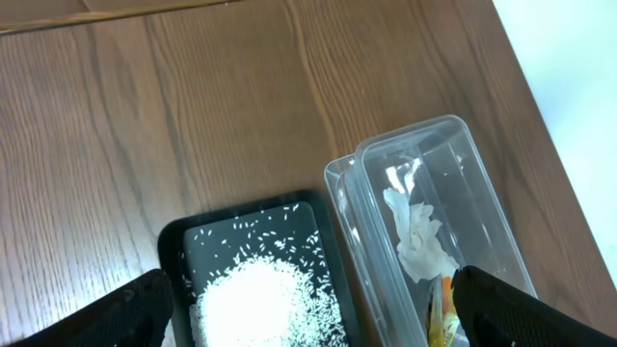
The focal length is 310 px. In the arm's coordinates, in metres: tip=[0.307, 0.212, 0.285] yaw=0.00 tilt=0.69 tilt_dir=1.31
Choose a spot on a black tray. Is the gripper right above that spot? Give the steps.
Black tray: pixel (178, 254)
Where the gripper would land: (259, 250)
Error right in the picture ≈ -0.093 m
Error up in the picture ≈ -0.006 m
Picture right, in the arm's axes = (cos(yaw), sin(yaw)) = (cos(0.00), sin(0.00)) = (1.000, 0.000)
Picture up, in the arm's axes = (-sin(yaw), cos(yaw)) = (0.000, 1.000)
Move = error right × picture right + error up × picture up = -0.093 × (1.000, 0.000) + (-0.006) × (0.000, 1.000) = (-0.093, -0.006) m
Target = tip + move = (0.307, 0.212) + (-0.093, -0.006) = (0.214, 0.206) m
Distance to move = √((-0.093)² + (-0.006)²) = 0.093 m
Lined up (within 0.02 m)? 0.093 ≥ 0.02, so no
